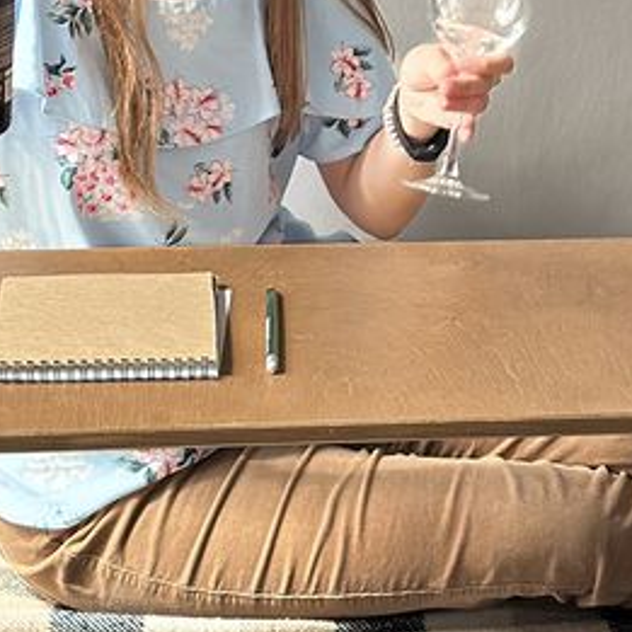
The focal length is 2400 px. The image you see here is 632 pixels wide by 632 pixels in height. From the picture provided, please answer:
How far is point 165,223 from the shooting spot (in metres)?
2.35

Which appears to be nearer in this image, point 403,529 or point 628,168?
point 403,529

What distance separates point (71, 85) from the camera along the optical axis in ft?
7.52

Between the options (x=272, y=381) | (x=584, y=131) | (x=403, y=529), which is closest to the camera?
(x=272, y=381)

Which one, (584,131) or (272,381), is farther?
(584,131)

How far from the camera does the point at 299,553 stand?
2.30 metres

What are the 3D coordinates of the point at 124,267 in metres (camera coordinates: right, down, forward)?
(-0.16, -0.04, 2.00)

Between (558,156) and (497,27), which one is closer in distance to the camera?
(497,27)

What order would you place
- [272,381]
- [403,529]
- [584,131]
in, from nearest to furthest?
[272,381] → [403,529] → [584,131]

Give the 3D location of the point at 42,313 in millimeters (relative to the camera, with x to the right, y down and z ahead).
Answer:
(-210, -2, 1851)

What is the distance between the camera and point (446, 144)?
88.5 inches

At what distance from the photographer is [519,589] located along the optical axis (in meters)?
2.34

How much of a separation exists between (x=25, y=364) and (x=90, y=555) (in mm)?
616

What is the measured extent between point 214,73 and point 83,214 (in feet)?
0.62

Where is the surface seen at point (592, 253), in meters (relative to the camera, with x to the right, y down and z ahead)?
(0.24, -0.05, 2.05)

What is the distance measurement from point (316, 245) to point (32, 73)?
15.0 inches

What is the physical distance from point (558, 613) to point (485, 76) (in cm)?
62

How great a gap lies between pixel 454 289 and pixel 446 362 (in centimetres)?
17

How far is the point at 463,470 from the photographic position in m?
2.32

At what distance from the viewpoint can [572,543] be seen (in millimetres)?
2311

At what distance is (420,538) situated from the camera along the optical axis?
2301 millimetres

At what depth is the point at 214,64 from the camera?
235cm

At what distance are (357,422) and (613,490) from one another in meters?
0.69
